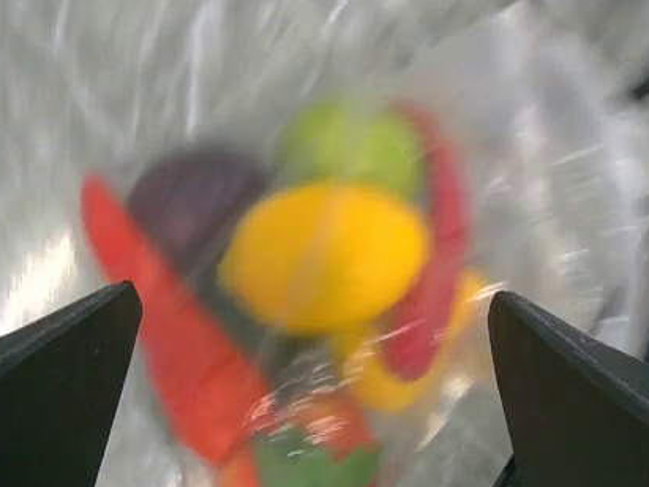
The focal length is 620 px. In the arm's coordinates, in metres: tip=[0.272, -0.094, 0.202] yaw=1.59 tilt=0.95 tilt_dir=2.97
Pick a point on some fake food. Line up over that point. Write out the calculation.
Fake food: at (321, 250)
Spot straight below the gripper: (250, 282)
Offset right in the picture ≈ 0.027 m
Offset up in the picture ≈ 0.014 m
Picture right, in the arm's axes = (cos(yaw), sin(yaw)) = (cos(1.59), sin(1.59)) = (-0.019, 1.000)
Picture up, in the arm's axes = (-sin(yaw), cos(yaw)) = (-1.000, -0.019)
Move = offset right × picture right + offset up × picture up = 0.027 × (-0.019, 1.000) + 0.014 × (-1.000, -0.019) = (-0.015, 0.027) m
Target = tip + move = (0.272, -0.094) + (-0.015, 0.027) = (0.257, -0.067) m
Distance to move = √((-0.015)² + 0.027²) = 0.031 m
Lined up before the move (within 0.02 m)? 0.031 ≥ 0.02, so no
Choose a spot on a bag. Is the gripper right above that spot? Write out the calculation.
Bag: at (543, 133)
Spot straight below the gripper: (250, 282)
Offset right in the picture ≈ 0.197 m
Offset up in the picture ≈ 0.093 m
Picture right, in the arm's axes = (cos(yaw), sin(yaw)) = (cos(1.59), sin(1.59)) = (-0.019, 1.000)
Picture up, in the arm's axes = (-sin(yaw), cos(yaw)) = (-1.000, -0.019)
Move = offset right × picture right + offset up × picture up = 0.197 × (-0.019, 1.000) + 0.093 × (-1.000, -0.019) = (-0.097, 0.195) m
Target = tip + move = (0.272, -0.094) + (-0.097, 0.195) = (0.175, 0.101) m
Distance to move = √((-0.097)² + 0.195²) = 0.218 m
Lined up (within 0.02 m)? 0.218 ≥ 0.02, so no
